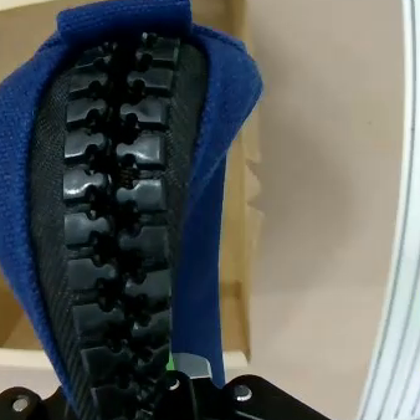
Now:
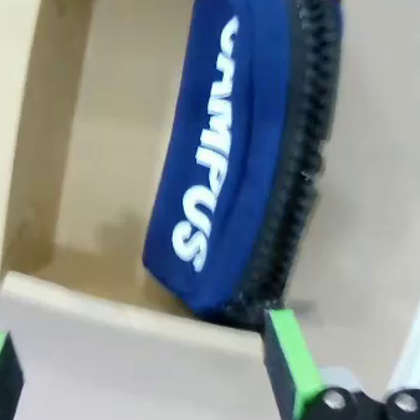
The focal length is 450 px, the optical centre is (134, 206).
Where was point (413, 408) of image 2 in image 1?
on the gripper
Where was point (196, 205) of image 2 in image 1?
hidden
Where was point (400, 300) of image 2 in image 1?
[371, 252]
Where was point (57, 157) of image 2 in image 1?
out of view
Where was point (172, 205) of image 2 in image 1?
hidden
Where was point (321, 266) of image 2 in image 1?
[286, 242]
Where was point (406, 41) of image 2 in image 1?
out of view
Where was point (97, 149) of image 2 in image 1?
hidden
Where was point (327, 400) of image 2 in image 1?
on the gripper
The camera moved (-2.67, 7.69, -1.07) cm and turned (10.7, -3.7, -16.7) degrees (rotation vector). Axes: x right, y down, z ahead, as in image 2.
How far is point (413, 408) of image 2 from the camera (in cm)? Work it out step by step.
Same point in image 1: it moves with the camera, so can't triangulate
Estimated depth ~ 8.4 cm
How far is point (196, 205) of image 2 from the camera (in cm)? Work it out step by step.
Same point in image 1: hidden, so can't triangulate
Estimated depth ~ 27.3 cm
